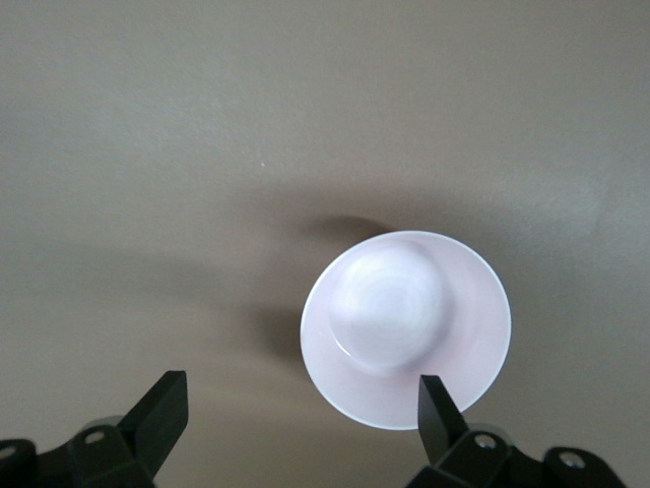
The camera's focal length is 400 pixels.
1. Is the white bowl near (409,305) right of the gripper or left of it? Tell me briefly.
I'd say right.
2. Moving forward 190 millimetres along where it's aimed, does the hand stay short of the white bowl?
No.
3. Determine the vertical component, in the gripper camera image, of the white bowl's offset from the gripper's pointing line. [millimetres] No need to be exact. Tell me briefly.
Approximately 15 millimetres up.
